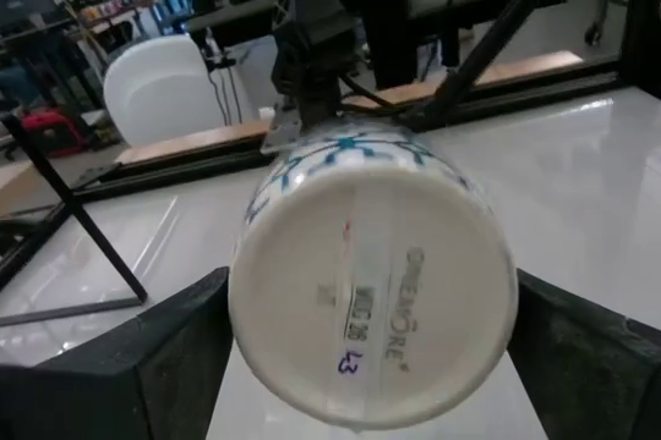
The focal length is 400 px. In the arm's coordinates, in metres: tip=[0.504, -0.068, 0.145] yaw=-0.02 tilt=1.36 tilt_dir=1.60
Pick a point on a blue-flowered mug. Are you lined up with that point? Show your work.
Blue-flowered mug: pixel (375, 293)
Where the gripper would land if it went straight down: (368, 293)
Error right in the picture ≈ 0.003 m
Error up in the picture ≈ -0.021 m
Picture right, in the arm's axes = (cos(yaw), sin(yaw)) = (cos(-0.02), sin(-0.02)) = (1.000, -0.020)
Picture up, in the arm's axes = (-sin(yaw), cos(yaw)) = (0.020, 1.000)
Move = error right × picture right + error up × picture up = 0.003 × (1.000, -0.020) + (-0.021) × (0.020, 1.000) = (0.003, -0.021) m
New position = tip + move = (0.504, -0.068) + (0.003, -0.021) = (0.507, -0.089) m
Distance to move = √(0.003² + (-0.021)²) = 0.021 m
Lined up (within 0.02 m)? 0.021 ≥ 0.02, so no
